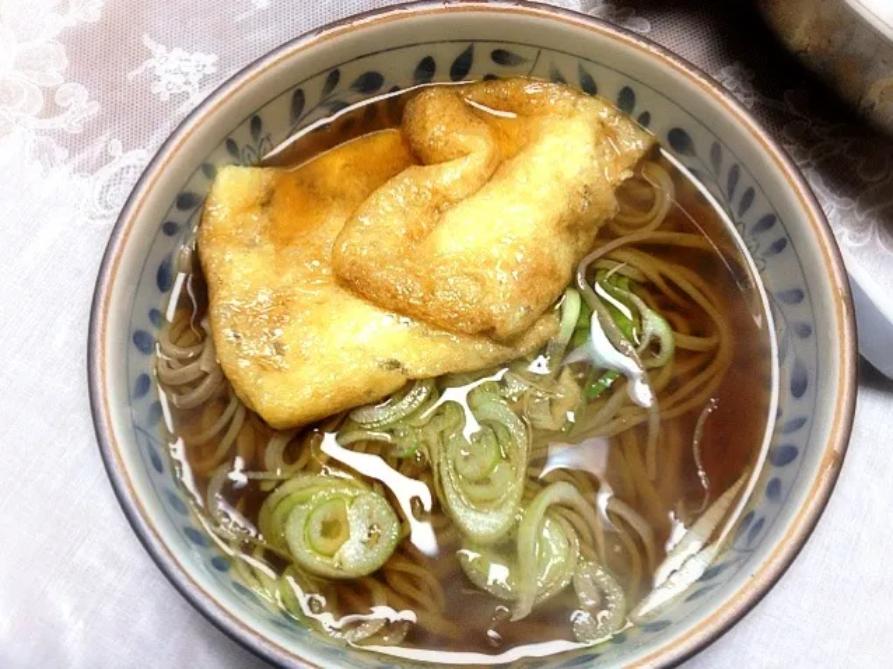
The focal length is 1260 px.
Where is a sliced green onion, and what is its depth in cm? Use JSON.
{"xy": [484, 469], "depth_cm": 28.8}
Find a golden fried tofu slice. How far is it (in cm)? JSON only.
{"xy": [303, 296], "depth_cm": 29.0}
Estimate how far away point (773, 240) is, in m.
0.289
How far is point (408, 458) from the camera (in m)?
0.291
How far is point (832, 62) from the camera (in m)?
0.301
